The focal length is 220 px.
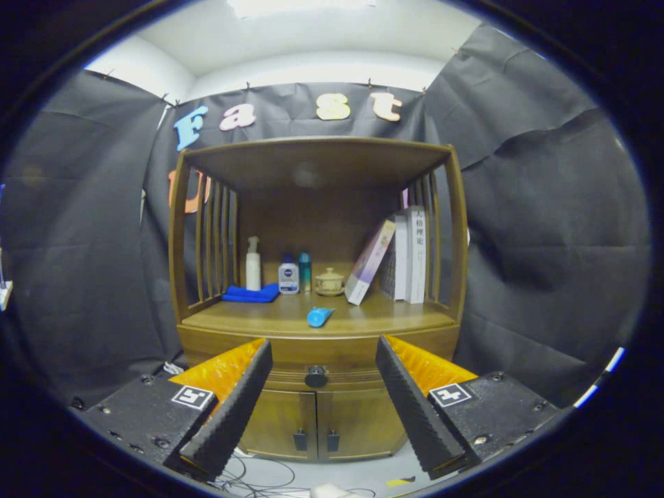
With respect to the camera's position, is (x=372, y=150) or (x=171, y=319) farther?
(x=171, y=319)

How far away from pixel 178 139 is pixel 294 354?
58.60 inches

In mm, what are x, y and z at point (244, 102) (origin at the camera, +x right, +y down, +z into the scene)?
(-582, -1156, 1095)

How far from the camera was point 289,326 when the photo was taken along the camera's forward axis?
13.34 inches

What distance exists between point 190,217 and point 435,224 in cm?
104.1

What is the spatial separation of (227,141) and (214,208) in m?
0.85

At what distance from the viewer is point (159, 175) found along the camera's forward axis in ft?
3.00

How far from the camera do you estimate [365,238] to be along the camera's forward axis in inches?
26.19

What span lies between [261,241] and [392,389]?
2.047 feet

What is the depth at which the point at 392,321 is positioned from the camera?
35.8 centimetres

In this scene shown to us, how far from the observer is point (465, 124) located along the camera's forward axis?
791mm

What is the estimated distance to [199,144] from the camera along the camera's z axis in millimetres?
999

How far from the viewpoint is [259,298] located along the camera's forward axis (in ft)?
1.65

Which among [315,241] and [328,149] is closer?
[328,149]

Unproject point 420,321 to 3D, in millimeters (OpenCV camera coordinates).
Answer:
(154, 143, 343)

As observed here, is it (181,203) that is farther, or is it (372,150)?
(372,150)

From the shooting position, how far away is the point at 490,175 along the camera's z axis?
2.336ft

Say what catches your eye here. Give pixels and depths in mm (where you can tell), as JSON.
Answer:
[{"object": "slim teal bottle", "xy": [306, 271], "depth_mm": 636}, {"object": "white pump bottle", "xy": [253, 264], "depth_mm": 611}, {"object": "shelf", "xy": [318, 162], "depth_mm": 482}, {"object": "little lidded pot", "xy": [330, 281], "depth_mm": 583}, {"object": "small dark handle", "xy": [300, 439]}, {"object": "wooden cabinet", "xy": [318, 415], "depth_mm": 283}]
